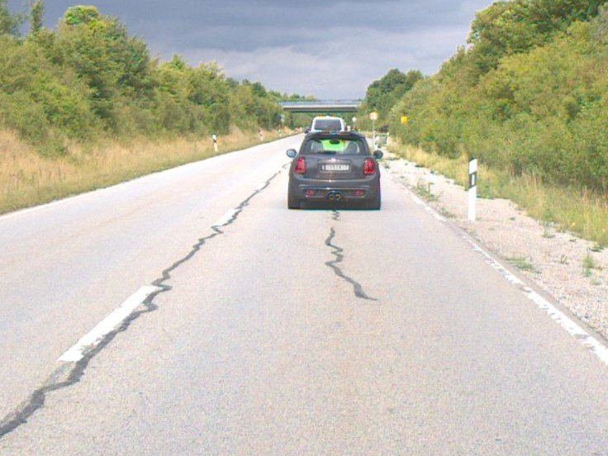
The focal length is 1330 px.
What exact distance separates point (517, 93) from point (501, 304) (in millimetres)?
37545

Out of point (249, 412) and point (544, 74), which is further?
point (544, 74)

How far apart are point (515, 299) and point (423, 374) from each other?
3843mm

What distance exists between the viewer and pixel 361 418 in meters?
7.07

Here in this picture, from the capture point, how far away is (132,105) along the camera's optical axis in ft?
253

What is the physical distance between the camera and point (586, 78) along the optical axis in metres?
41.8

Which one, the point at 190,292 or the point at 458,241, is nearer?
the point at 190,292

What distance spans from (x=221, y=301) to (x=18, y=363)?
322cm

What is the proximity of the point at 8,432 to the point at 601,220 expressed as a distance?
17855 mm

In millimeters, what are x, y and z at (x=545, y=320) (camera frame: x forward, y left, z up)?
(10618, -1923, -705)

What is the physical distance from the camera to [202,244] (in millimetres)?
17567

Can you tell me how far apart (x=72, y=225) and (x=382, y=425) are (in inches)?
547

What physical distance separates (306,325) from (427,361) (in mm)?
1741

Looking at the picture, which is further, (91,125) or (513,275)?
(91,125)

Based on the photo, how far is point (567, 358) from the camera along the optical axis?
29.5ft

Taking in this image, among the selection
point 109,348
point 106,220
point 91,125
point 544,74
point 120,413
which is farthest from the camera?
point 91,125

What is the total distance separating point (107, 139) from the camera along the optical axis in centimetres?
6129

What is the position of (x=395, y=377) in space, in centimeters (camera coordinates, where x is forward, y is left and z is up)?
(834, -57, -88)

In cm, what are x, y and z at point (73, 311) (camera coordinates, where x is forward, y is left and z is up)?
(1128, 191, -65)

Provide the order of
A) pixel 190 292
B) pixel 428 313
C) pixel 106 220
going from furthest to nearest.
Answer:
pixel 106 220
pixel 190 292
pixel 428 313

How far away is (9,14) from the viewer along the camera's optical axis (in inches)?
2037

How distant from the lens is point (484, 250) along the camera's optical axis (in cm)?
1673

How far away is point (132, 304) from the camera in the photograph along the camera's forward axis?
11.7 m
